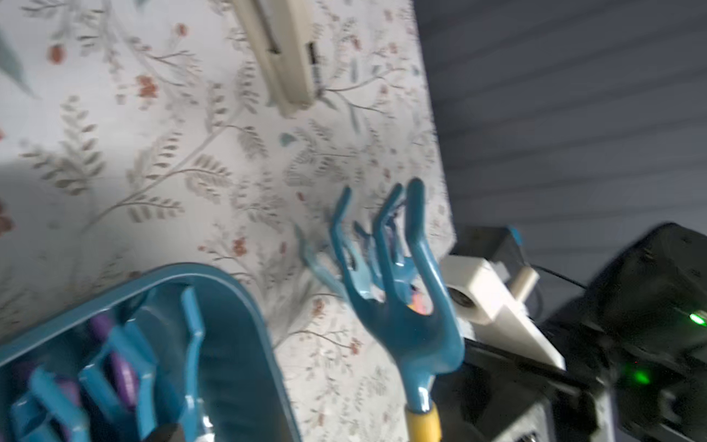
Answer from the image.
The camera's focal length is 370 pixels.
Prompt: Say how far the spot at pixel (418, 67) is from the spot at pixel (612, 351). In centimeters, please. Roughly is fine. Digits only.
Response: 45

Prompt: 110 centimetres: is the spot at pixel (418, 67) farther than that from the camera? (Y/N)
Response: N.

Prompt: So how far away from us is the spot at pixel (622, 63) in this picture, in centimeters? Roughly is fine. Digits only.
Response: 56

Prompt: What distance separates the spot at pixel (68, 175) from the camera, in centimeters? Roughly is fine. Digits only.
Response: 17

